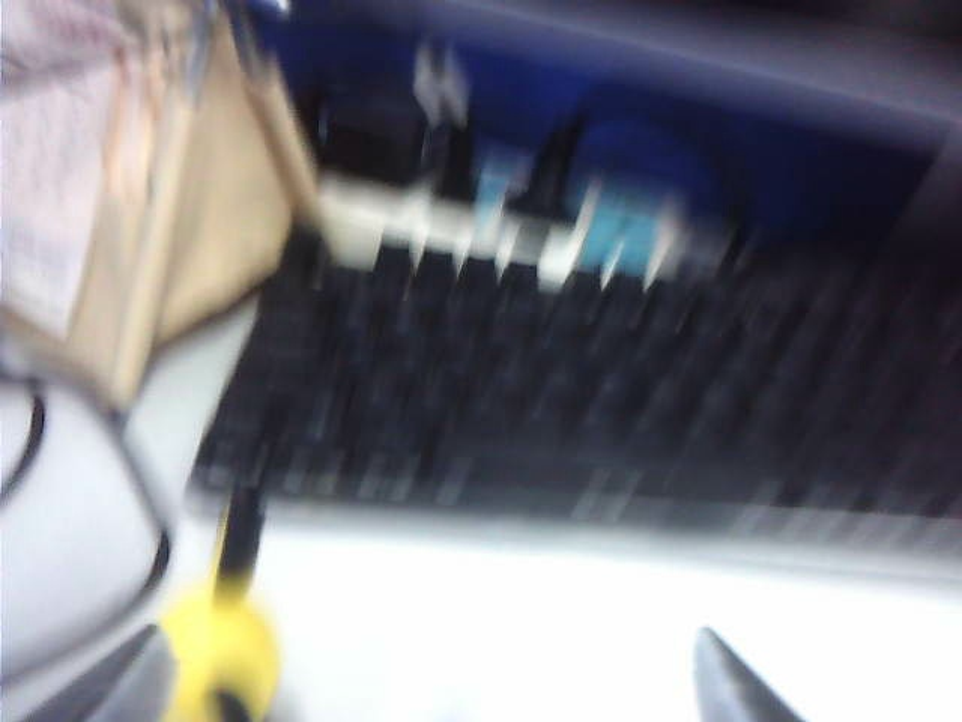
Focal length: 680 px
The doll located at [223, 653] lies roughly 2.7 inches from the fingertips.
